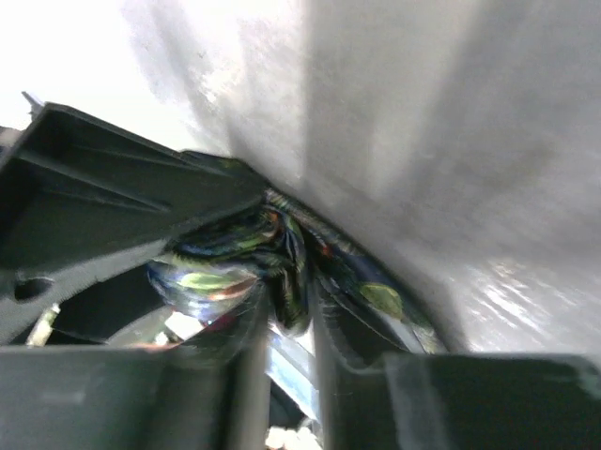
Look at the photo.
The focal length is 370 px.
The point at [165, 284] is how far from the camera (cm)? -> roughly 14.5 centimetres
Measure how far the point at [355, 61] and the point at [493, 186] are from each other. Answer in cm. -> roughly 3.7 centimetres
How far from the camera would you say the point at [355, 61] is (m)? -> roughly 0.075 metres
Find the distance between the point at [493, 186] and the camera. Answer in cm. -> roughly 7.2 centimetres
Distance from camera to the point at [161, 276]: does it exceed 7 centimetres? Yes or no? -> yes
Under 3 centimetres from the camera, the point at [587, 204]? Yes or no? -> no
